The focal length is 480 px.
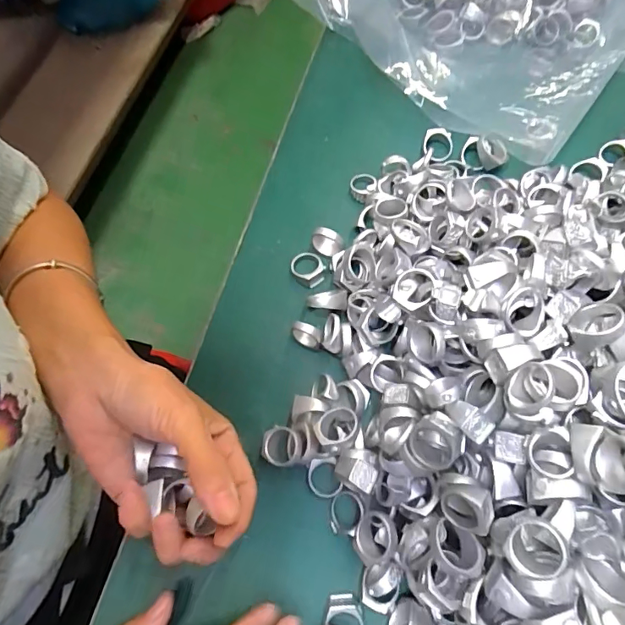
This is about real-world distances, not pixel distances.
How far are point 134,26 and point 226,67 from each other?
31.7 cm

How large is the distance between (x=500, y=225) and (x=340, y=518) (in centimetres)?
19.7

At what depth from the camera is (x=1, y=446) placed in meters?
0.230

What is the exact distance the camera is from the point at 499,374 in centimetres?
24.1

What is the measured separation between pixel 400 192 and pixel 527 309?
117 millimetres

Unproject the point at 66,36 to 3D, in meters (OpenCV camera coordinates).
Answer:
(-0.609, -0.685, 1.114)

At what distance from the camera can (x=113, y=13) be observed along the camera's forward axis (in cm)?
111.8

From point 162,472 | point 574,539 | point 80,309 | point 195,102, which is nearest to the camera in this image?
point 574,539

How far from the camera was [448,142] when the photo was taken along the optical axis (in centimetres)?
36.7

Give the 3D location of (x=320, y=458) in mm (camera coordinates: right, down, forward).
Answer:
(5, 86, 294)

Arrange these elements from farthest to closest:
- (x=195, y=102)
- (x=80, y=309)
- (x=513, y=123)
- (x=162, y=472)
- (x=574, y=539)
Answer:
(x=195, y=102)
(x=513, y=123)
(x=80, y=309)
(x=162, y=472)
(x=574, y=539)

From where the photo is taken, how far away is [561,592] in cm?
21.1

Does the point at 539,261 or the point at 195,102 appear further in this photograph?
the point at 195,102

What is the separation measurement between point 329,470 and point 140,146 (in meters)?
1.241

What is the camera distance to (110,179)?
1.266m

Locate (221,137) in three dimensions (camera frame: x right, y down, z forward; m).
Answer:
(-0.250, -0.485, 1.264)

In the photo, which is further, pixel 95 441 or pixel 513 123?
pixel 513 123

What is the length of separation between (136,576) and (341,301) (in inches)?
7.91

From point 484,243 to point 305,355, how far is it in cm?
13.5

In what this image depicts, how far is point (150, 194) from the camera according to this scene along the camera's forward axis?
3.977 feet

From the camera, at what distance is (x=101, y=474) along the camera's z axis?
0.259 meters

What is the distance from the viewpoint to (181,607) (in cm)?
28.0

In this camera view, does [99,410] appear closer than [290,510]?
Yes
